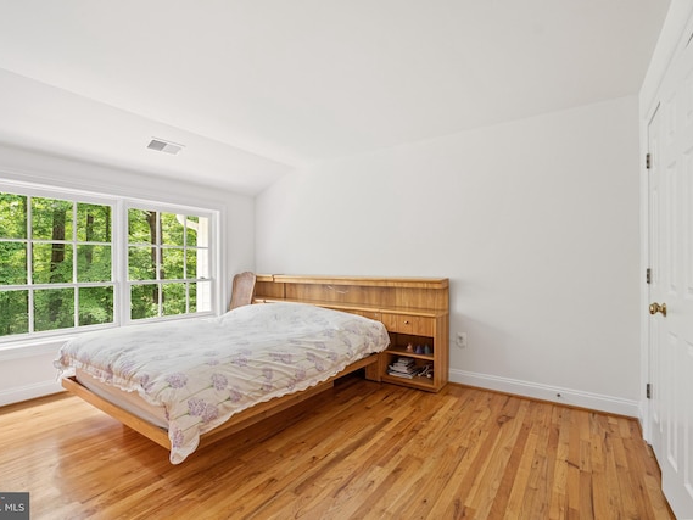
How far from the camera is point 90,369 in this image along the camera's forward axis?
7.46 ft

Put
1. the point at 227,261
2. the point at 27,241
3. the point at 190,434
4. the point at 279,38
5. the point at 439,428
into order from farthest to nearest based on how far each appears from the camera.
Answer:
the point at 227,261
the point at 27,241
the point at 439,428
the point at 279,38
the point at 190,434

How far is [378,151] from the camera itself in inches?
153

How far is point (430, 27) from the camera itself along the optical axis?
6.64 feet

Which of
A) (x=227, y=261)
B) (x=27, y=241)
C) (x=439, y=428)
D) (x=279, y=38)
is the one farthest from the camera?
(x=227, y=261)

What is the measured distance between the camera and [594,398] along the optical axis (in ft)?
9.30

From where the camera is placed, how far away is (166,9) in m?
1.84

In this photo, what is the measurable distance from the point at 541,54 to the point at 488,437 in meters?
2.42

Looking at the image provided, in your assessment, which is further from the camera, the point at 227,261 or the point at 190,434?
the point at 227,261

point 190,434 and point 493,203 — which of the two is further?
point 493,203

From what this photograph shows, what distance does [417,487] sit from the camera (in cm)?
185

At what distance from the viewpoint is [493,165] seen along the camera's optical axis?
326cm

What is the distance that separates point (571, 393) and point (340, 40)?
305cm

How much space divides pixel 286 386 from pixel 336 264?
204cm

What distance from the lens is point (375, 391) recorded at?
327cm

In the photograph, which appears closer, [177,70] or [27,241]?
[177,70]

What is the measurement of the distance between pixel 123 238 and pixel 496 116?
12.1 ft

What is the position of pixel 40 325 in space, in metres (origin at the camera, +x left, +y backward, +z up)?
(2.73, -3.16, -0.59)

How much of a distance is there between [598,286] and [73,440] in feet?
12.6

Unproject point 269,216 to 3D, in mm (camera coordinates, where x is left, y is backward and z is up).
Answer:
(1035, -4859, 587)

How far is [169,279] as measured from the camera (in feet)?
13.6

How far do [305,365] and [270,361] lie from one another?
29 centimetres

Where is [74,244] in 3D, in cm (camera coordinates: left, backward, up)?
(255, -334, 15)
